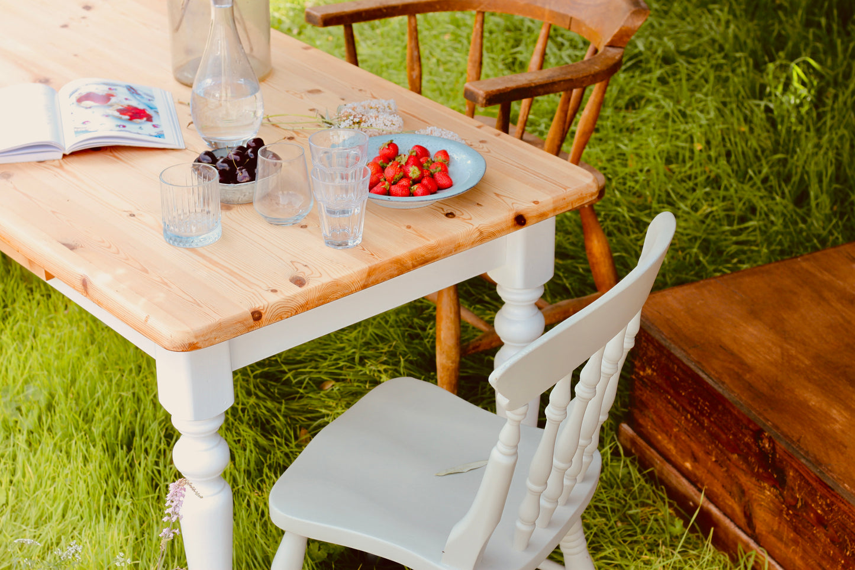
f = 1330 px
I'm trying to tell which is farther from the camera, the glass of water at [190, 205] or the book page at [115, 115].
a. the book page b. the glass of water
a
How wide is the glass of water at [190, 205] where the fingers would close on it?
a. 0.06 m b. 0.09 m c. 0.13 m
b
How long does the glass of water at [190, 205] measure from end to end?
a. 0.04 m b. 0.07 m c. 0.12 m
c
Longest side of the blue ceramic plate at [457, 167] — how long?
a. 0.19 m b. 0.12 m
a
